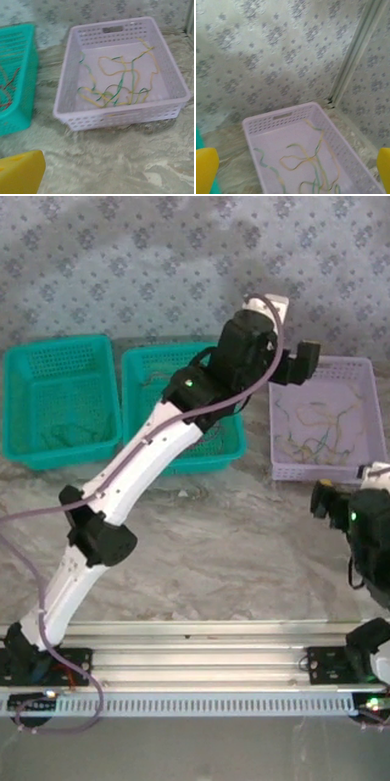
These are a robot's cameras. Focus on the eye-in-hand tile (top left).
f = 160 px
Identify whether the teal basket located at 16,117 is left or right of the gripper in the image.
left
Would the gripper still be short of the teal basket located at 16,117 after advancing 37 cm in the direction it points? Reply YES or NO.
NO
